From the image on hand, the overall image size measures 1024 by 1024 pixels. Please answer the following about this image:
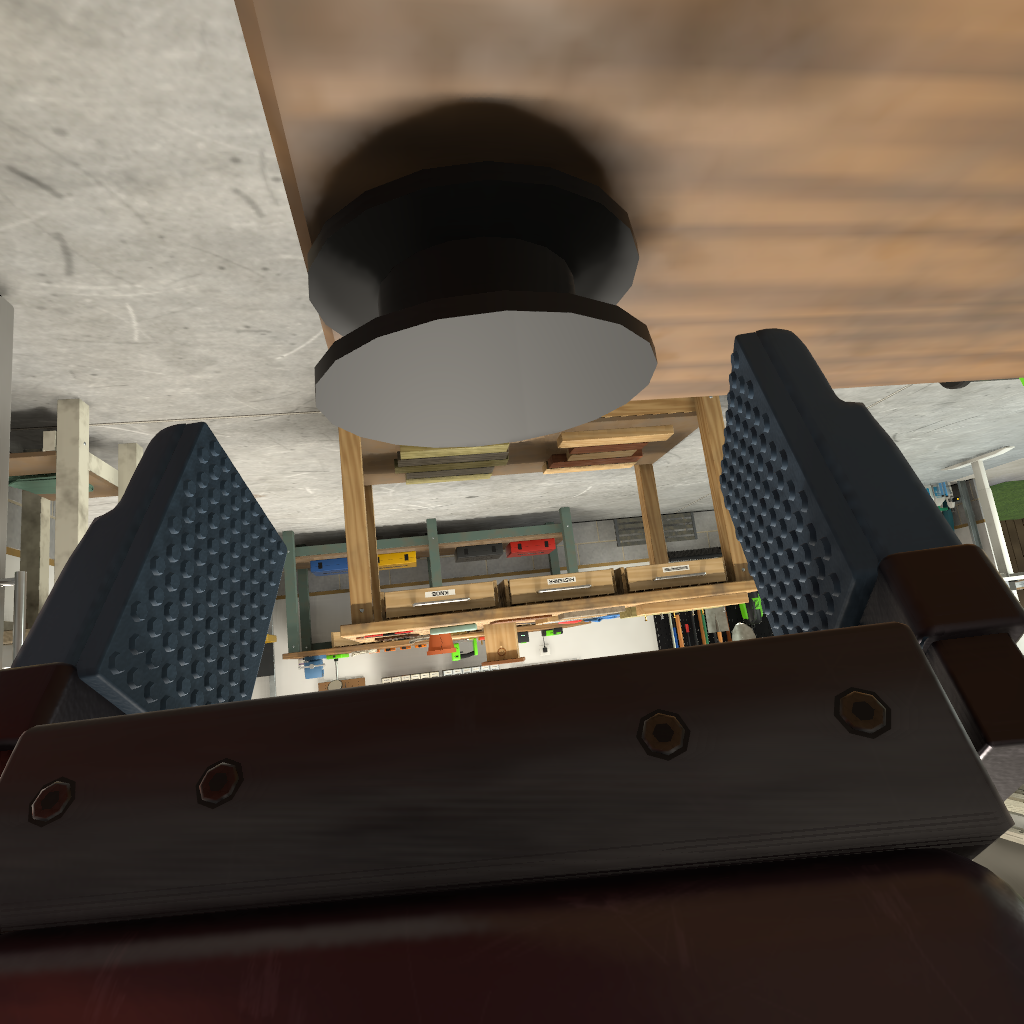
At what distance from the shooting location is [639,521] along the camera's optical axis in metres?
5.91

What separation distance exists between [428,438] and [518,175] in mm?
77

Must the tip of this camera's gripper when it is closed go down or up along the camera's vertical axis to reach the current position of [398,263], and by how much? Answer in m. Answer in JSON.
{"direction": "up", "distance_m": 0.044}

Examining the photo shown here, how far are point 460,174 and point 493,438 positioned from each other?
79mm

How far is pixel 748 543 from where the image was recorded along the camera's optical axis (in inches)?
4.80

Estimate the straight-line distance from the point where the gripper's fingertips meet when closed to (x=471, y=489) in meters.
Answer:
4.07

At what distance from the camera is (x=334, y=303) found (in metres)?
0.16

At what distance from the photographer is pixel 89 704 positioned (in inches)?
3.45

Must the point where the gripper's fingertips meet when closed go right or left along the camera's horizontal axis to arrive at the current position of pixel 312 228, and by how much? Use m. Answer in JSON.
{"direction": "left", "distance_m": 0.036}

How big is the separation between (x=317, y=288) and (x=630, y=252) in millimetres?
73

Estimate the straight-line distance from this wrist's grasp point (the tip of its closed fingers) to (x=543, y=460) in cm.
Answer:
284.8

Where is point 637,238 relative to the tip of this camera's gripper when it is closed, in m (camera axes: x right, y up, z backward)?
(0.036, 0.053, -0.025)

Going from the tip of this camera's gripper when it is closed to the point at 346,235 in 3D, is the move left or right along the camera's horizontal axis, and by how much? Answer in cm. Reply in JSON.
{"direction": "left", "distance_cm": 2.8}

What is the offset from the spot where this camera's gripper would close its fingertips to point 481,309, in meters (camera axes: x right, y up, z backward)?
(0.001, 0.025, 0.011)

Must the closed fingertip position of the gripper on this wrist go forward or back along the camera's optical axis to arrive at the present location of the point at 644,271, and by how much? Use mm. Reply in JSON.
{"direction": "forward", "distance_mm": 40}

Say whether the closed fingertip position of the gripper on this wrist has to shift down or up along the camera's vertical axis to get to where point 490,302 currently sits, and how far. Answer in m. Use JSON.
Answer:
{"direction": "up", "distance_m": 0.027}

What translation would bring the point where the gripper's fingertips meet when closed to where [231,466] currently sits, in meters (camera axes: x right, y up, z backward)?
(-0.048, -0.002, 0.004)

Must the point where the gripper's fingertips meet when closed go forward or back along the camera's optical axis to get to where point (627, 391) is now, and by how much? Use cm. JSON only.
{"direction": "forward", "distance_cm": 3.6}

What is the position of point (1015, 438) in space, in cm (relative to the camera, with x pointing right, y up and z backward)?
(350.1, 51.1, -460.2)

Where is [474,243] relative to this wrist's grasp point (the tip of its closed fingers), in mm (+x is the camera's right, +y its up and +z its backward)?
(-2, 45, -9)
